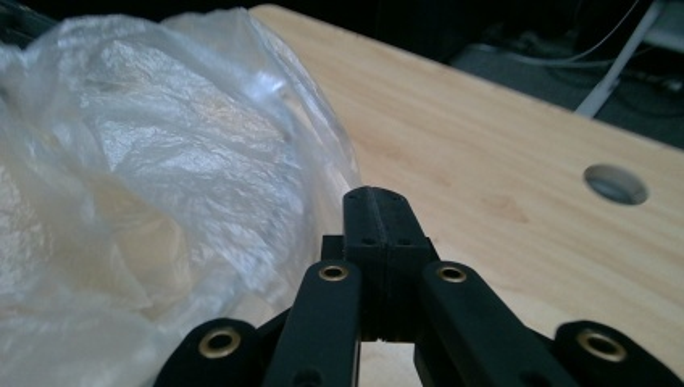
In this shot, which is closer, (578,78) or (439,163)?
(439,163)

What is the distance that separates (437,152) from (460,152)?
2.2cm

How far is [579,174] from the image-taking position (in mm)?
314

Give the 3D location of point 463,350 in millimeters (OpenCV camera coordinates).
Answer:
(18, 24, 52)

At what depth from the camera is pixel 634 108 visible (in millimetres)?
1481

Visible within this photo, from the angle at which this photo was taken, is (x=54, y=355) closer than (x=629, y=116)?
Yes

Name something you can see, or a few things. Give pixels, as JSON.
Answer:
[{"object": "bag", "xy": [147, 179]}]

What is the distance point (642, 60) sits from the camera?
5.307ft

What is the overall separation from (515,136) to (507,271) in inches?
6.36

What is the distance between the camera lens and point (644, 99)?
152.7cm

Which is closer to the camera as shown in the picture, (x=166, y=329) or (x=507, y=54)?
(x=166, y=329)

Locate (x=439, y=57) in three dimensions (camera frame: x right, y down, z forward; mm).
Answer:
(451, -625, 1606)

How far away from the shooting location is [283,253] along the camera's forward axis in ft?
0.69

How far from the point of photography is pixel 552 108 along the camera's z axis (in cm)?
38.2

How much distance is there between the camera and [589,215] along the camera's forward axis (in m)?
0.28

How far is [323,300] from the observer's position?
0.06 meters

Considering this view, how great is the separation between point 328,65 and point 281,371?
17.43 inches

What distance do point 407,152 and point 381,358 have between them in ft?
0.63
